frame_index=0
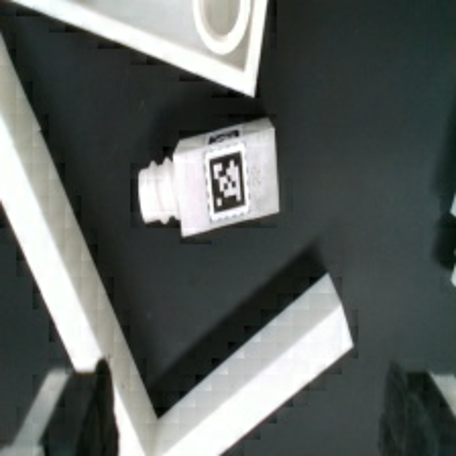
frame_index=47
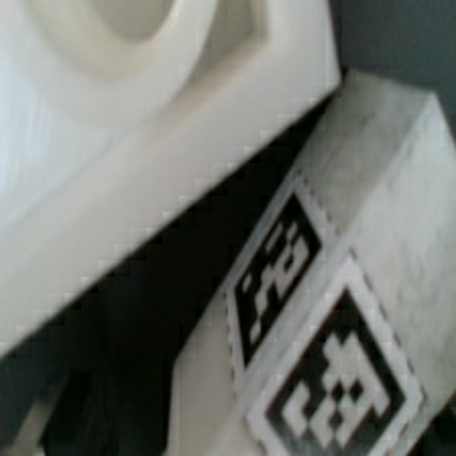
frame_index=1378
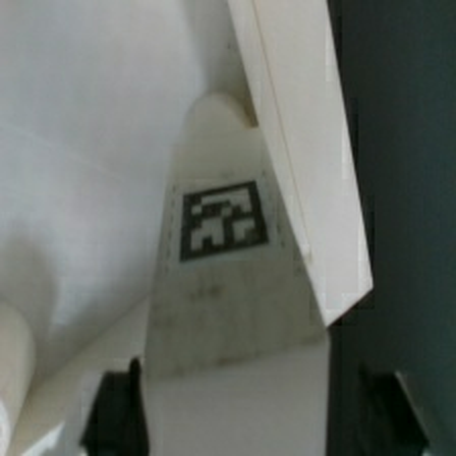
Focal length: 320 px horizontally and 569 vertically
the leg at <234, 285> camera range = 7 cm
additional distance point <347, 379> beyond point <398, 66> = 5 cm
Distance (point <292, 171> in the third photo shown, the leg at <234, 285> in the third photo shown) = 6 cm
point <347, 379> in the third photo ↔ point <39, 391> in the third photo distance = 16 cm
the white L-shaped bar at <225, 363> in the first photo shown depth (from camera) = 25 cm
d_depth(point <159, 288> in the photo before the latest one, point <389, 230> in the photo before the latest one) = 3 cm
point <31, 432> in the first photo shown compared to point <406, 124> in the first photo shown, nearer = point <31, 432> in the first photo shown
